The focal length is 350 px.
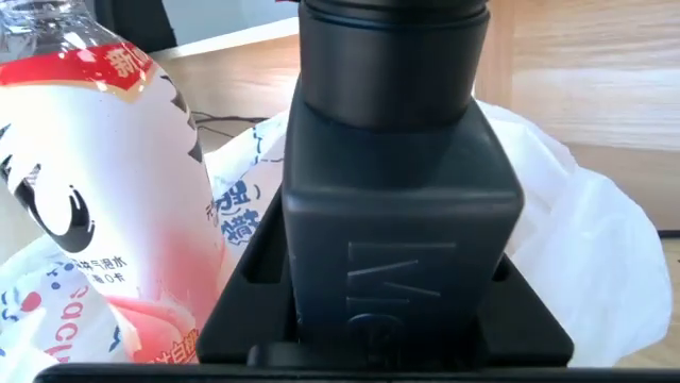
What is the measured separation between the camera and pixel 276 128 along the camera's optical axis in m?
0.25

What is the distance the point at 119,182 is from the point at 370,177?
0.10 m

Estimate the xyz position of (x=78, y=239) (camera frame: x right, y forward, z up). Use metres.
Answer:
(-0.092, 0.120, -0.017)

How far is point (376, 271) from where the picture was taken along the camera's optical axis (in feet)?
0.20

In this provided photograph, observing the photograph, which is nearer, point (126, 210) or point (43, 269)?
point (126, 210)

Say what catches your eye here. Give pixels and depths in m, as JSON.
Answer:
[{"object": "drink bottle", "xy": [106, 192], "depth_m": 0.115}, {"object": "dark bottle", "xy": [393, 213], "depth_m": 0.052}]

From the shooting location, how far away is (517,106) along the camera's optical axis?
1.211ft

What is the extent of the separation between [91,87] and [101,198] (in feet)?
0.12

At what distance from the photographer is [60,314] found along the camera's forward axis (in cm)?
18.2

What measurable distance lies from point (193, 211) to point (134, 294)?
0.126 feet

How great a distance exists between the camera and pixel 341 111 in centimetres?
6.1

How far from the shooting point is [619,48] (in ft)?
0.96

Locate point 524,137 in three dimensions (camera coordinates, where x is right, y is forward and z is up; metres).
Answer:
(0.085, 0.161, 0.025)

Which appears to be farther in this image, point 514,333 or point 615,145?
point 615,145

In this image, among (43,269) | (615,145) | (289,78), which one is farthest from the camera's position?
(289,78)

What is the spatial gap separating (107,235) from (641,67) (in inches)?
15.42

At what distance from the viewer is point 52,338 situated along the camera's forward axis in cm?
17.5

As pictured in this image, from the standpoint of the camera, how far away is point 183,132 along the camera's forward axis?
0.13 m
